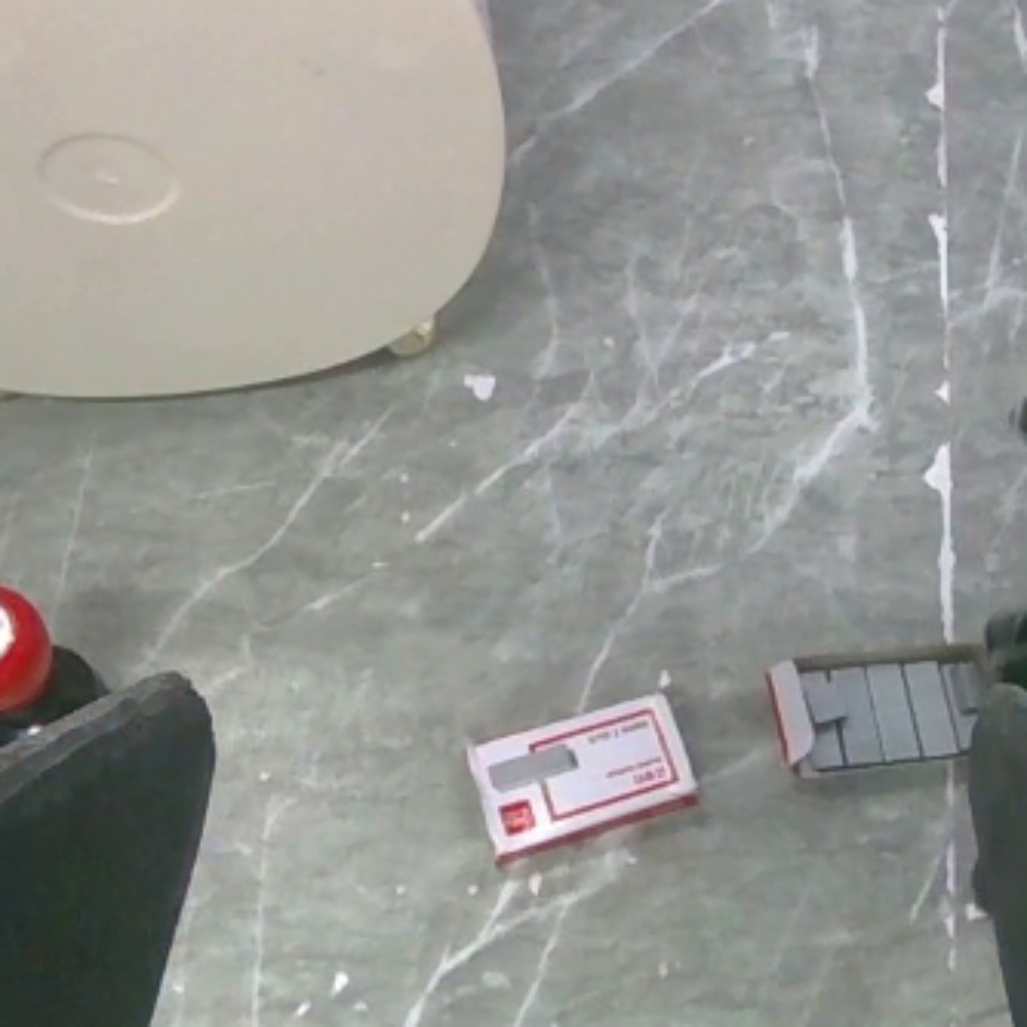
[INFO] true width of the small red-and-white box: 3.8 centimeters
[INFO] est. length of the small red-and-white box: 6.6 centimeters
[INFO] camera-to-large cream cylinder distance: 33.7 centimeters
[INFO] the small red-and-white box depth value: 42.9 centimeters
